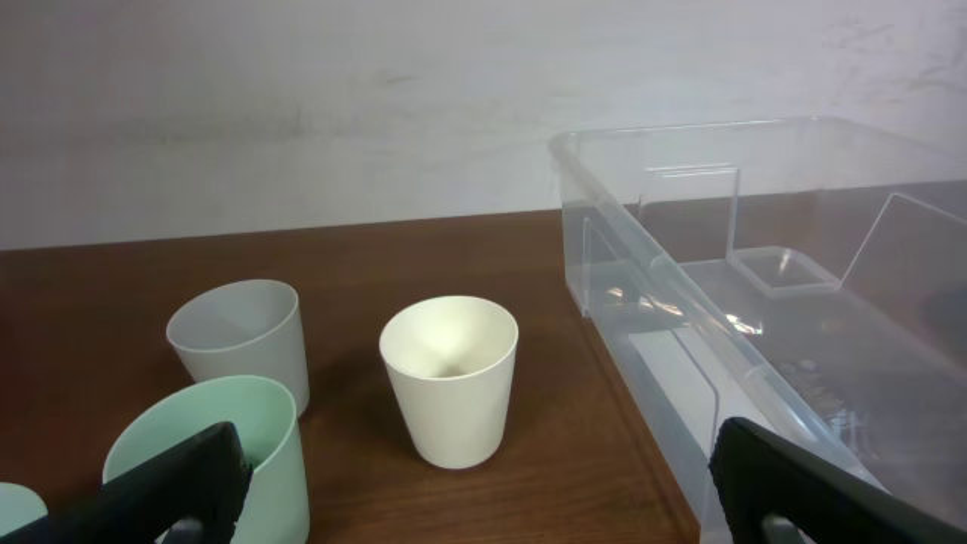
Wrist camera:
The estimated depth of the white cup at pixel (447, 339) from the camera is 31 cm.
The white cup at pixel (447, 339) measures 6 cm across.
The actual length of the white cup at pixel (447, 339) is close to 10 cm.
